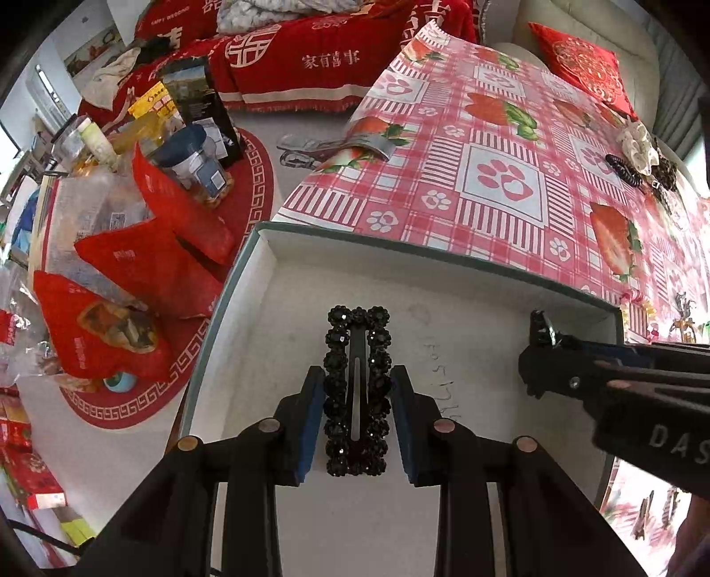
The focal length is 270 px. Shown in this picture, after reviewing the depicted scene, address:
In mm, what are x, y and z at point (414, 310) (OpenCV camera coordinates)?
(29, 3, 138)

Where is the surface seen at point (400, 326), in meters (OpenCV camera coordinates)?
(0.021, 0.011, 0.136)

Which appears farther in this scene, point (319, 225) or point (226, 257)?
point (226, 257)

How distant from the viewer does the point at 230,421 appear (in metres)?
0.123

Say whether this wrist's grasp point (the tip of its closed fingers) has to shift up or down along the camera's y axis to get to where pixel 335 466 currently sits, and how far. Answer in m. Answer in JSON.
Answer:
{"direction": "down", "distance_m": 0.040}

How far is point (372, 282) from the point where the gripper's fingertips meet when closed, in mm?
48

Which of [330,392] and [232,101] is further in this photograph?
[232,101]

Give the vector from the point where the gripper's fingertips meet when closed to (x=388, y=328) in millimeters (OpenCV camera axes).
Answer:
(15, -22, 5)

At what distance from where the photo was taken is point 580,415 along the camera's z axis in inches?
4.40

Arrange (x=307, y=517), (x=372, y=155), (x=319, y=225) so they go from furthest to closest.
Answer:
(x=372, y=155) → (x=319, y=225) → (x=307, y=517)

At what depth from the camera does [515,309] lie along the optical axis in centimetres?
13.0

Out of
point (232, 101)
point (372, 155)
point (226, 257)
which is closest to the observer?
point (372, 155)

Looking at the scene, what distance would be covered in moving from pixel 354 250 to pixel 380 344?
0.046 metres

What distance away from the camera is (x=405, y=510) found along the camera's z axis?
10.4 centimetres

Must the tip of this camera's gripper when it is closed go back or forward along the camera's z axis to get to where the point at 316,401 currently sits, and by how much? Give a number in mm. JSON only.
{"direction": "back", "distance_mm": 34}

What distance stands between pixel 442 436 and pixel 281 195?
0.461 metres

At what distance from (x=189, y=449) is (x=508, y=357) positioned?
0.477ft

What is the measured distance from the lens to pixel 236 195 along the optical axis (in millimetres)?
431

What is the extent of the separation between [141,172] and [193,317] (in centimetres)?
21.8

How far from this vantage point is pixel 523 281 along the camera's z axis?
11.5 centimetres

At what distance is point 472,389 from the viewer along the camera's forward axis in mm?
123

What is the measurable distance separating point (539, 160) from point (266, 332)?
264mm

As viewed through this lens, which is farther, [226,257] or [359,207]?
[226,257]

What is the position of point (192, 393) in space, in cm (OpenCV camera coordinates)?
(-7.3, 4.0, 10.1)

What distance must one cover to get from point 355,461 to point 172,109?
2.181 ft

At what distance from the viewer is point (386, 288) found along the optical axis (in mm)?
142

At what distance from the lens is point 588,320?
0.385ft
